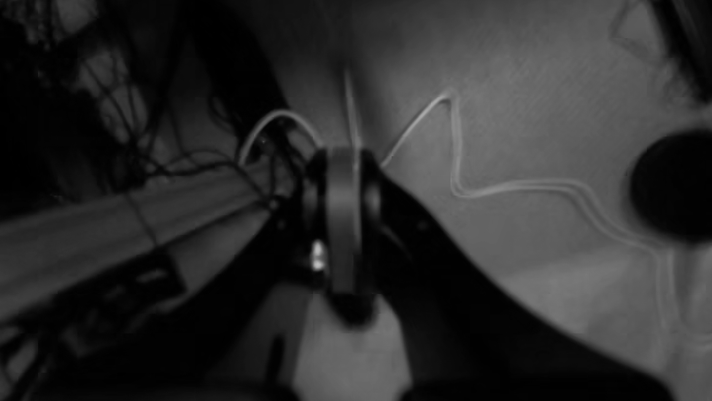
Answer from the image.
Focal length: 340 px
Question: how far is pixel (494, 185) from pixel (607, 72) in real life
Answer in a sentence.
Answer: distance from pixel (607, 72) to pixel (494, 185) is roughly 12.9 cm

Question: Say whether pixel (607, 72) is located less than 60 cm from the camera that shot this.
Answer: yes

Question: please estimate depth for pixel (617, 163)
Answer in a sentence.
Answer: Measured from the camera, pixel (617, 163) is 29.5 cm away.

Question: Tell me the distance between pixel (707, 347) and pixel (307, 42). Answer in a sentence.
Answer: Measured in 3D, the distance from pixel (707, 347) to pixel (307, 42) is 47.4 cm.

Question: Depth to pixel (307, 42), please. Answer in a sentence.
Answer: The camera is separated from pixel (307, 42) by 31.0 cm.

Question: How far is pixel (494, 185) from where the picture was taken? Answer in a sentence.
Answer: Pixel (494, 185) has a depth from the camera of 31.4 cm.

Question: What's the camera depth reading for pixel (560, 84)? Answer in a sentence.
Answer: In camera coordinates, pixel (560, 84) has a depth of 28.8 cm.

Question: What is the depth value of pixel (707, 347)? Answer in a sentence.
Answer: Measured from the camera, pixel (707, 347) is 31.5 cm away.

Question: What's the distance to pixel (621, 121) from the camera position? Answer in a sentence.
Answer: Measured from the camera, pixel (621, 121) is 28.8 cm away.

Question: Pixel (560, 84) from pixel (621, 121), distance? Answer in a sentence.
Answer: The 3D distance between pixel (560, 84) and pixel (621, 121) comes to 6.1 cm.

